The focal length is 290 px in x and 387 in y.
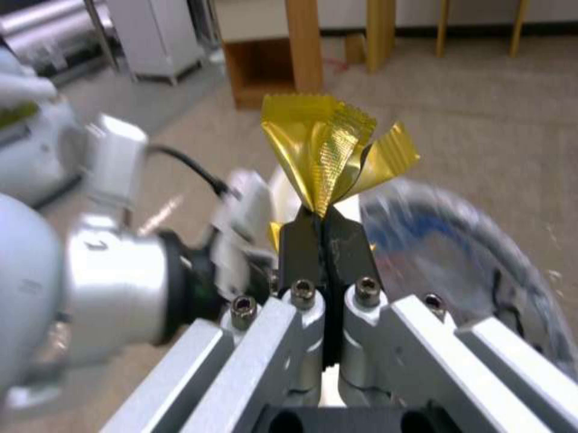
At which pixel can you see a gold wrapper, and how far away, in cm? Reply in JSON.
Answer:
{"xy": [333, 151], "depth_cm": 13.0}

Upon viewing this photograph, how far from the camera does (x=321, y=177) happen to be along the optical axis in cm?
13.0

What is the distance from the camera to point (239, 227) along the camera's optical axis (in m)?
0.244

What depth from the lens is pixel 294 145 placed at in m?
0.134

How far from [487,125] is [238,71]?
114.6 cm

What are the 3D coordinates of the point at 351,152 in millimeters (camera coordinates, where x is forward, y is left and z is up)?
(129, -27, 21)

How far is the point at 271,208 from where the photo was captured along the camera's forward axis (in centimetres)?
24.7

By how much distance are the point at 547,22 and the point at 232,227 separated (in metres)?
1.928

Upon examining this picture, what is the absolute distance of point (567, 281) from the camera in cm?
64.4

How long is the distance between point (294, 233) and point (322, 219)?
0.050 ft

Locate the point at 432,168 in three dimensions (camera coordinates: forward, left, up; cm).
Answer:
(98.5, -48.2, 12.3)

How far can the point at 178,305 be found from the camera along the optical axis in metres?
0.221

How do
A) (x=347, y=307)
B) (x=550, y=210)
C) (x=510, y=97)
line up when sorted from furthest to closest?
(x=510, y=97), (x=550, y=210), (x=347, y=307)

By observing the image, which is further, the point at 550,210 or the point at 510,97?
the point at 510,97

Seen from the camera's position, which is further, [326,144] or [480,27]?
[480,27]

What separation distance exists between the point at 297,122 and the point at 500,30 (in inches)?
76.19

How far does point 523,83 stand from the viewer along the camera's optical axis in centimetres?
119.9

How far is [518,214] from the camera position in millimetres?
790
